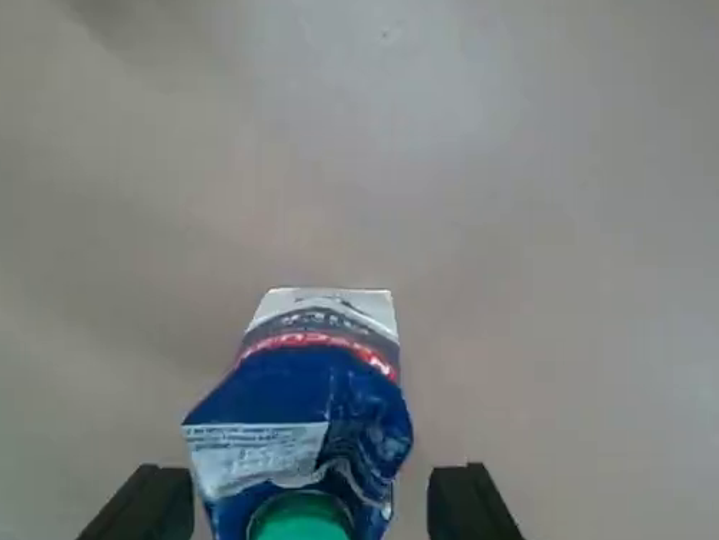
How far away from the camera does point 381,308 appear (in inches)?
11.57

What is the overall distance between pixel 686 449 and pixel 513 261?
17.1cm

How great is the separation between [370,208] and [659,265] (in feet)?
0.590

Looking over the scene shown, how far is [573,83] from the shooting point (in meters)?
0.327

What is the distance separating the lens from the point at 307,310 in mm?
220

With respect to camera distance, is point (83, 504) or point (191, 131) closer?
point (191, 131)

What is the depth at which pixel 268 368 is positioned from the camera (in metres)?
0.150

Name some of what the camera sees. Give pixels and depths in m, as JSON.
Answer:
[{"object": "milk carton", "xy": [311, 408], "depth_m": 0.144}]

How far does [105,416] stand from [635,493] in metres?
0.346

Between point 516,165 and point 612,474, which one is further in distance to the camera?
point 612,474

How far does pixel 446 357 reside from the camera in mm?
342

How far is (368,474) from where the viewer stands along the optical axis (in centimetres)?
14.6

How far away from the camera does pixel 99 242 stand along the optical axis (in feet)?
1.077

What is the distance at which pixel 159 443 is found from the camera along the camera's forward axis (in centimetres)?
34.3

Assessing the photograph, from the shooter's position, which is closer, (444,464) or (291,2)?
(291,2)

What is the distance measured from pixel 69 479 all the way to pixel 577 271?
346 millimetres

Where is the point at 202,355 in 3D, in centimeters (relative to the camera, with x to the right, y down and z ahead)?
(-9.7, 5.3, 33.8)

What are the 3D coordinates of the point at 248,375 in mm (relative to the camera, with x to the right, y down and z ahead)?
(-30, 29, 149)
